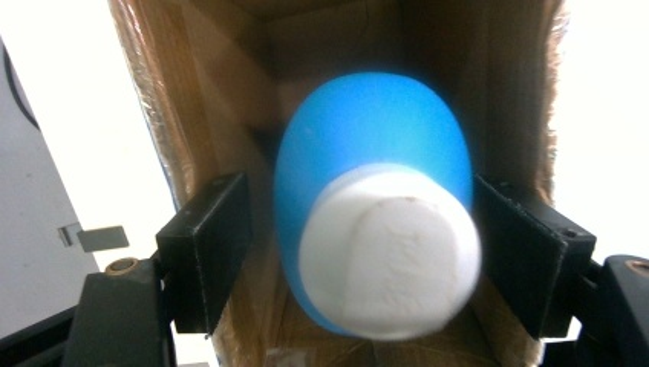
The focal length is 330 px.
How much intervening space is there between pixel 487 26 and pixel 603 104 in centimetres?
19.1

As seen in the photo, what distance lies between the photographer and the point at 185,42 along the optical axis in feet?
0.324

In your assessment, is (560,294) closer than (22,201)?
Yes

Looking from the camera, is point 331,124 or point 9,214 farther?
point 9,214

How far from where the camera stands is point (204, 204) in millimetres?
77

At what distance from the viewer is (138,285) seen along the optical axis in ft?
0.194

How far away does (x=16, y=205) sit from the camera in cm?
103.9

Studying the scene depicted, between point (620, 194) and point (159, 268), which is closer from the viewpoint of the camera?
point (159, 268)

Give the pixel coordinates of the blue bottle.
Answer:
(372, 196)

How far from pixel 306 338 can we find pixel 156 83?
0.355 feet

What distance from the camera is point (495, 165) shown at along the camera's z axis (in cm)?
9.0

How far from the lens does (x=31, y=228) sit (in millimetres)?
1061

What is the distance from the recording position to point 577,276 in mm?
64

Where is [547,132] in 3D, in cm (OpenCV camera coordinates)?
(5.3, -1.2, 7.9)

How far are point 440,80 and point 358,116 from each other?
0.275 ft

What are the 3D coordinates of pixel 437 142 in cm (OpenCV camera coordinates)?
(2.6, -1.0, 7.7)

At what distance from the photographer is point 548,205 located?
0.071 meters
